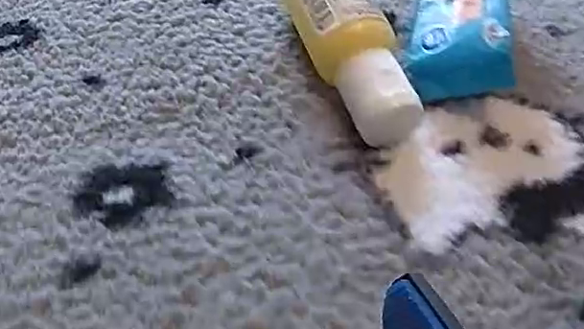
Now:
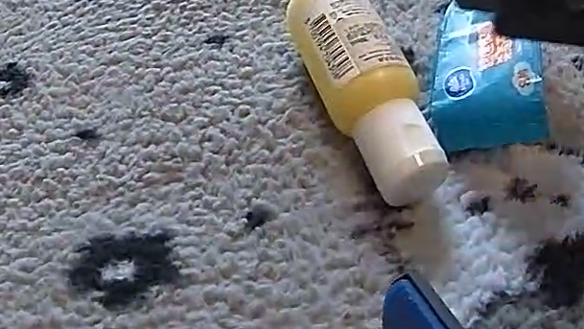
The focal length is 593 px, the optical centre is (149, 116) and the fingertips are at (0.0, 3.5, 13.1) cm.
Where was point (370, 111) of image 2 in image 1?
[349, 59]
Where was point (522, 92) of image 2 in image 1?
[491, 45]
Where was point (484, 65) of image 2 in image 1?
[458, 23]
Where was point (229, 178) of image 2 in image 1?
[221, 118]
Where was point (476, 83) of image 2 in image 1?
[449, 38]
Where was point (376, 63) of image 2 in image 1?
[355, 16]
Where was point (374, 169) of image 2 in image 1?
[354, 111]
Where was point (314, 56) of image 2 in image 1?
[300, 11]
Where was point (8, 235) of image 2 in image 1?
[18, 165]
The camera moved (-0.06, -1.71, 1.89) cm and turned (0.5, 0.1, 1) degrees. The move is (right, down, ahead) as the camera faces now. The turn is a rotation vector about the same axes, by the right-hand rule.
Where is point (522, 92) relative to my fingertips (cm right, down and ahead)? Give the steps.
In image 1: (491, 45)
Lens distortion: too large to triangulate
Estimated depth ≈ 15.8 cm
Right of the camera ≈ 11.6 cm
Down from the camera ≈ -0.7 cm
Offset = (right, down, depth) − fingertips = (11.6, -0.7, 15.8) − (0.0, 3.5, 13.1) = (11.6, -4.2, 2.7) cm
Between the fingers? no
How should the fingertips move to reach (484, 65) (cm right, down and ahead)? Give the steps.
In image 1: (458, 23)
Lens distortion: too large to triangulate
Estimated depth ≈ 17.2 cm
Right of the camera ≈ 11.0 cm
Down from the camera ≈ -1.7 cm
Offset = (right, down, depth) − fingertips = (11.0, -1.7, 17.2) − (0.0, 3.5, 13.1) = (11.0, -5.2, 4.1) cm
Between the fingers? no
